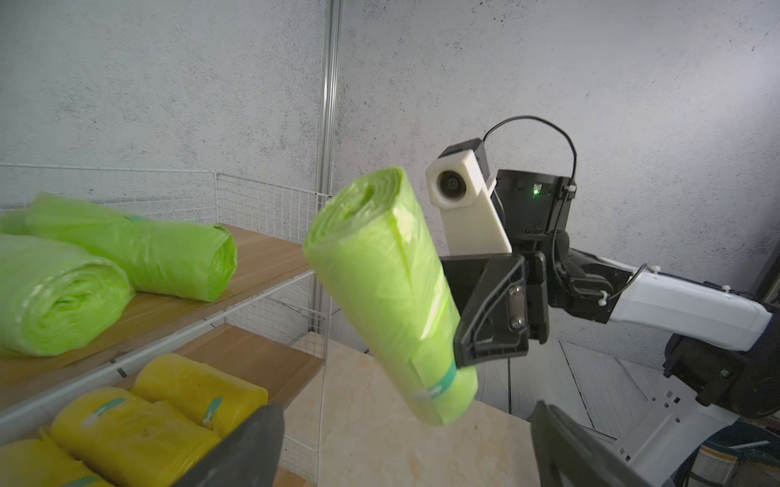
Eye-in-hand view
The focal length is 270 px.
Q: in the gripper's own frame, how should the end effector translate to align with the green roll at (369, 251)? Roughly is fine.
left: 1 cm and up: 5 cm

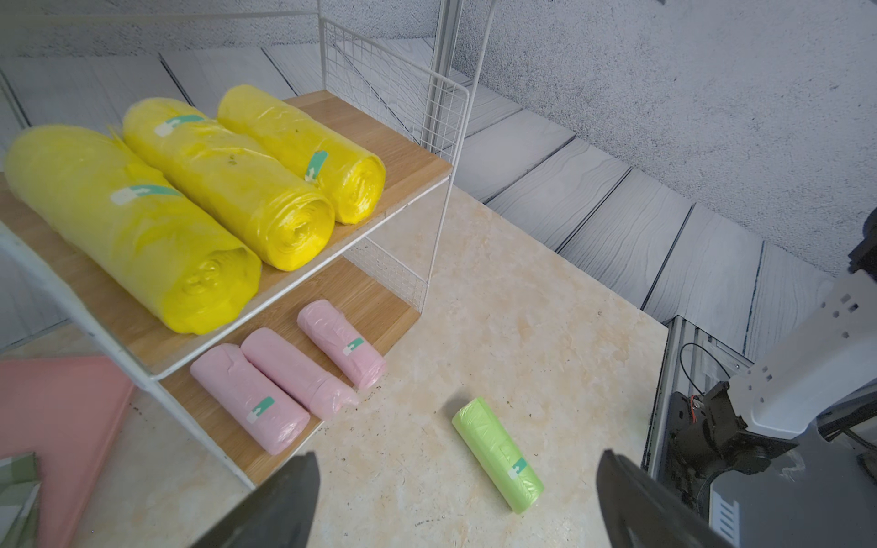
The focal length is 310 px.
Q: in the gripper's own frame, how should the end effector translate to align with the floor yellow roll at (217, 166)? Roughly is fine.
left: 14 cm and up: 7 cm

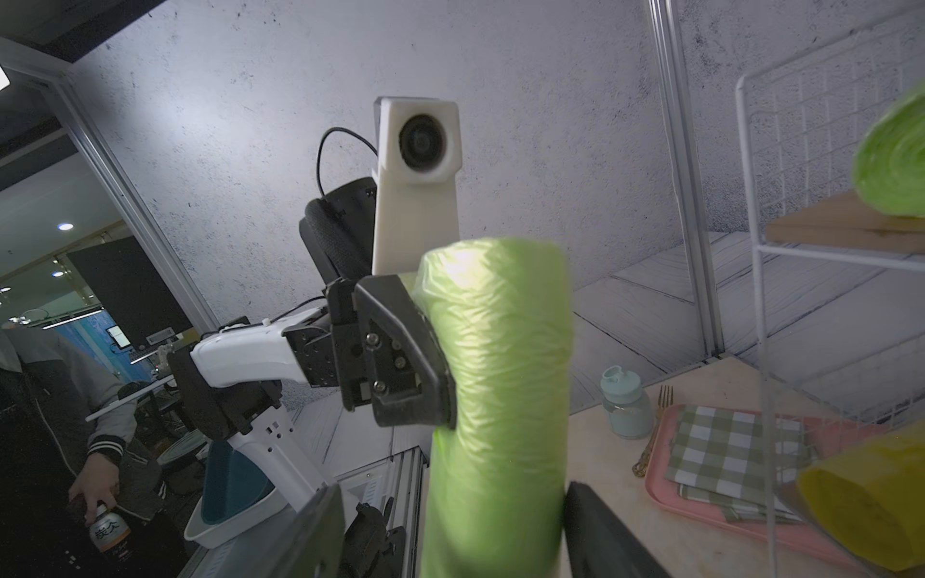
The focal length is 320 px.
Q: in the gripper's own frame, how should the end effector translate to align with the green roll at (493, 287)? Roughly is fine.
right: 1 cm and up: 6 cm

